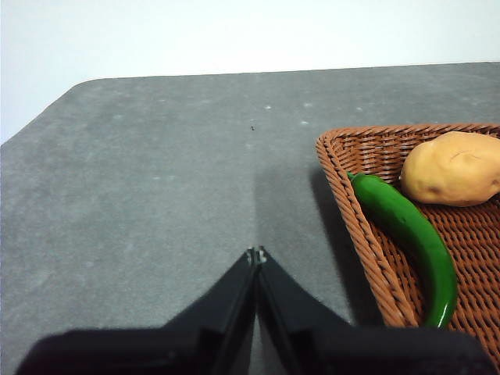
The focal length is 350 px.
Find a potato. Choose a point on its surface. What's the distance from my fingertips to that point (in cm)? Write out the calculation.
Where the fingertips would meet: at (255, 259), depth ≈ 13.3 cm
Potato: at (451, 169), depth ≈ 28.7 cm
Ahead = object depth - fingertip depth = 28.7 - 13.3 = 15.4 cm
Right of the fingertips ≈ 15.7 cm
Down from the fingertips ≈ -4.1 cm
Straight-line distance = √(ahead² + right² + down²) = √(15.4² + 15.7² + (-4.1)²) = 22.4 cm
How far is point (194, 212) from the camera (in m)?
0.34
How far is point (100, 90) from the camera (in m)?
0.67
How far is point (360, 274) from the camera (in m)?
0.27
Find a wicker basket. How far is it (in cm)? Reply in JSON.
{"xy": [373, 150], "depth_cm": 35.1}
